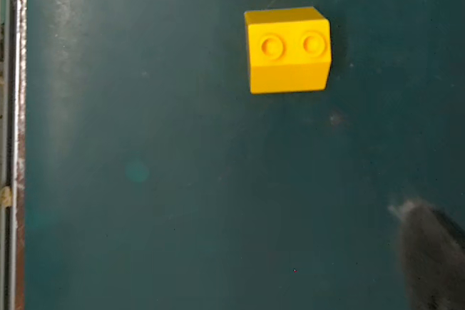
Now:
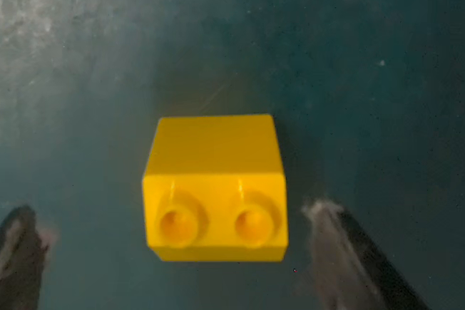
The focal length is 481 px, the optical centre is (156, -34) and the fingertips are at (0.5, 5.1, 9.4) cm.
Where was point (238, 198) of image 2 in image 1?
[303, 32]
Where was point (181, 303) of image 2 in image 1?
[259, 128]
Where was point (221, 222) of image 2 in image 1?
[294, 45]
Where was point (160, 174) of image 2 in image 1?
[258, 23]
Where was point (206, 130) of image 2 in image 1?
[276, 16]
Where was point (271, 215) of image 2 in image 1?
[322, 34]
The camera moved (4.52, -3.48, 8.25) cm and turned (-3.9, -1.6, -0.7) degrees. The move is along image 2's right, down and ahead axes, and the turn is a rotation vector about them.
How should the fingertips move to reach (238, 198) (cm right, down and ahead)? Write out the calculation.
In image 1: (303, 32)
Lens distortion: small
Corrected for the turn = (303, 32) rotated by (3.9, 1.6, 0.7) degrees = (316, 1)
Shift in y = 1 - 198 = -197 px
Pixels from centre = 1 - (-34) = 35 px
Depth = (focal length × move down - pixels from centre × move ahead) / shift = (481 × (-3.48) - 35 × 8.25) / (-197) = (-1673.88 - 288.75) / (-197) = -1962.63 / (-197) = 10.0 cm
Right of the camera ≈ 1.7 cm
Down from the camera ≈ 4.5 cm
Offset = (right, down, depth) - fingertips = (1.7, 4.5, 10.0) - (0.5, 5.1, 9.4) = (1.2, -0.6, 0.6) cm
Between the fingers? maybe
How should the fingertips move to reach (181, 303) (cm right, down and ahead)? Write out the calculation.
In image 1: (259, 128)
Lens distortion: small
Corrected for the turn = (259, 128) rotated by (3.9, 1.6, 0.7) degrees = (269, 94)
Shift in y = 94 - 303 = -209 px
Pixels from centre = 94 - (-34) = 128 px
Depth = (focal length × move down - pixels from centre × move ahead) / shift = (481 × (-3.48) - 128 × 8.25) / (-209) = (-1673.88 - 1056) / (-209) = -2729.88 / (-209) = 13.1 cm
Right of the camera ≈ 0.7 cm
Down from the camera ≈ 8.6 cm
Offset = (right, down, depth) - fingertips = (0.7, 8.6, 13.1) - (0.5, 5.1, 9.4) = (0.2, 3.5, 3.7) cm
Between the fingers? no
